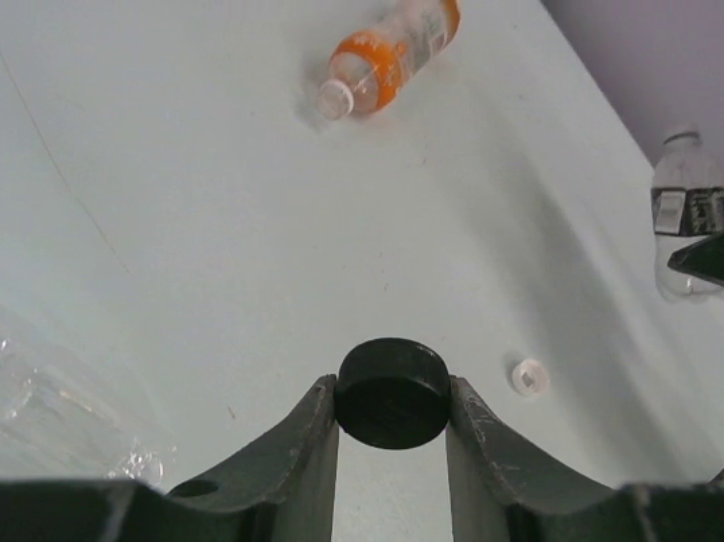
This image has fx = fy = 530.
Question: Could a parallel gripper set to 2 inches close around the small white cap seen at (335, 101)?
1. Yes 2. No
Answer: 1. Yes

Question: What's the range from the camera to the small white cap seen at (335, 101)?
1. 18 inches 2. 37 inches 3. 25 inches
Answer: 1. 18 inches

Question: Where along the depth axis is the dark label, counting from the camera?
1. 9 inches 2. 17 inches
Answer: 2. 17 inches

